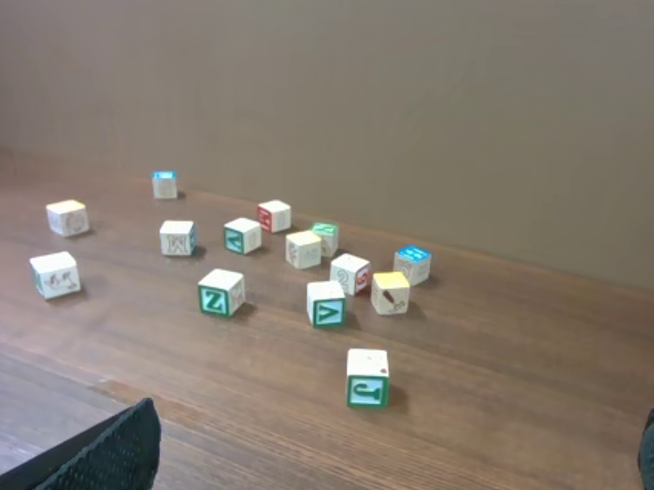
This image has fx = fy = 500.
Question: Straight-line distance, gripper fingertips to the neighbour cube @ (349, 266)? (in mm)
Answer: 411 millimeters

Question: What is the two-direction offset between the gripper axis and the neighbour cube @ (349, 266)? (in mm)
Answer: 54 millimeters left; 153 millimeters down

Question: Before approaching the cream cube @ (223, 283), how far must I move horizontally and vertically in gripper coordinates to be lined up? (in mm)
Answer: 161 millimeters left; 142 millimeters down

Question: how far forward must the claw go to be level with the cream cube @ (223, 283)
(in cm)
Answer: 32.0 centimeters

